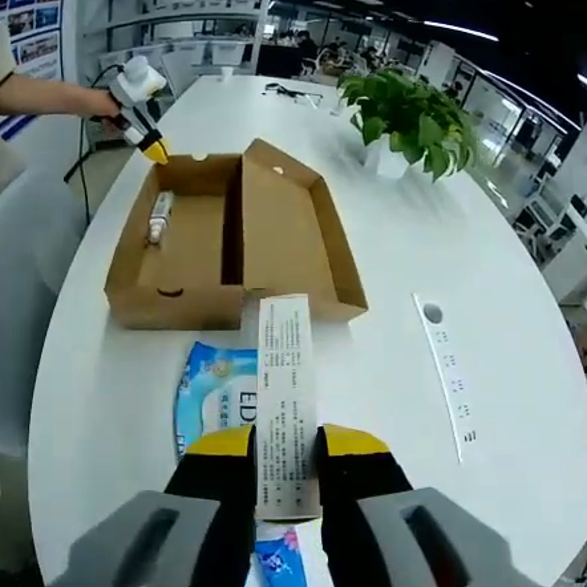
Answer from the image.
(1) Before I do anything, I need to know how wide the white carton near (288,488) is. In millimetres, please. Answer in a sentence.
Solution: To fit around the white carton near (288,488), the fingers should spread 26 millimeters.
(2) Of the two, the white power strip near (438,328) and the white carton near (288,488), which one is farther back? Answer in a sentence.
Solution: Looking at the white power strip near (438,328) and the white carton near (288,488), the one further back is the white power strip.
